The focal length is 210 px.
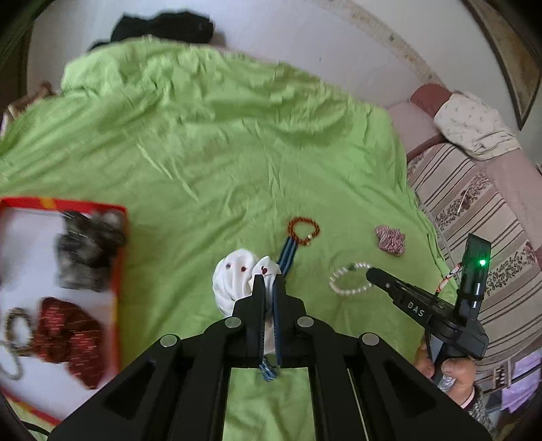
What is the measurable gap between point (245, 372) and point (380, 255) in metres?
0.335

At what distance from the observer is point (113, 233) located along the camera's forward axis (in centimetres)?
16.4

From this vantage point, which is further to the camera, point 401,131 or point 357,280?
point 401,131

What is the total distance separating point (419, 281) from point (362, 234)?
0.190m

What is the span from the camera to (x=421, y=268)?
16.22 inches

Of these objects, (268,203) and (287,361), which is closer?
(287,361)

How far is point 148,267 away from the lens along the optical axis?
0.209 metres

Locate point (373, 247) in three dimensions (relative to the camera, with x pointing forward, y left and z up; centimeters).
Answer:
(38.8, -21.3, -4.3)

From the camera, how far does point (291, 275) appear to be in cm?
28.5

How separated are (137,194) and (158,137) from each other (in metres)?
0.166

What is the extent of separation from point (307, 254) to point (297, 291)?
70 millimetres

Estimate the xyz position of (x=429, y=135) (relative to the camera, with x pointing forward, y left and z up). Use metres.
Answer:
(0.565, -0.610, 0.348)

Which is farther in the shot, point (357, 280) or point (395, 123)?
point (395, 123)

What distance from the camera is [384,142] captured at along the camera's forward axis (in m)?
0.507

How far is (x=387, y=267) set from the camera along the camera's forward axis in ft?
1.208

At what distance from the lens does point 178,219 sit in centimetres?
26.6

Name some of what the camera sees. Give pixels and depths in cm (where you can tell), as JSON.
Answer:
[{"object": "red tray", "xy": [68, 207]}, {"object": "green sheet", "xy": [236, 152], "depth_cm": 40.8}]

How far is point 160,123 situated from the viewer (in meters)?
0.383
